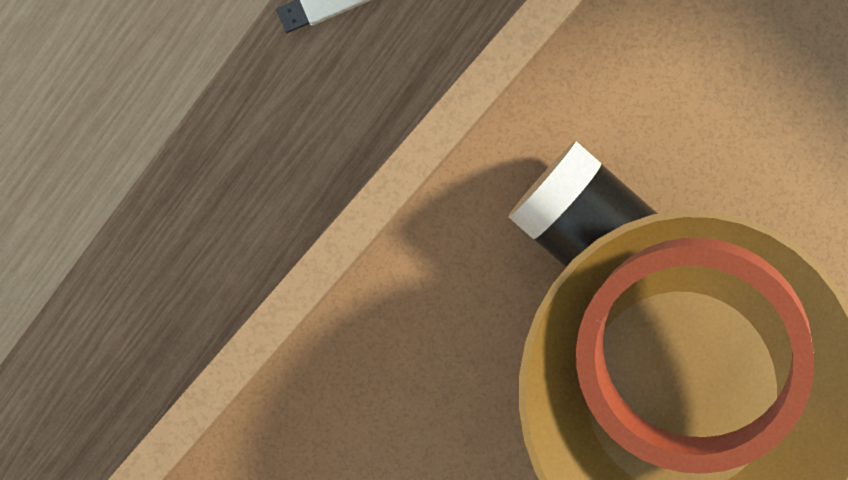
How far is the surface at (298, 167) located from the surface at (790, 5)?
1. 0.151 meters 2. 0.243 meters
2

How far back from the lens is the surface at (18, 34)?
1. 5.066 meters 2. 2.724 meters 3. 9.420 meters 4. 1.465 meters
4

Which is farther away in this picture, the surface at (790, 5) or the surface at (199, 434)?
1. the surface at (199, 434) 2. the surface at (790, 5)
2

